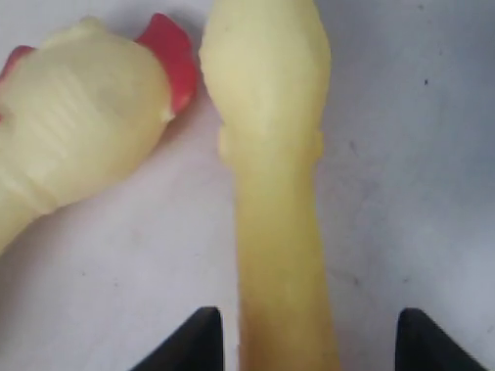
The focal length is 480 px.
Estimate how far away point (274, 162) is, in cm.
12.3
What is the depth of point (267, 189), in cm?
12.2
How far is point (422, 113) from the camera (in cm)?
17.3
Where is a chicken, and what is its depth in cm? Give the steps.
Position in the image: (87, 102)
Edges: (31, 47), (114, 183)
Apparent size = √((114 - 31)² + (183 - 47)²) = 159 px
Actual size ≈ 4.5 cm
Distance = focal length · actual size / apparent size = 480 · 4.5 / 159 = 13.6 cm
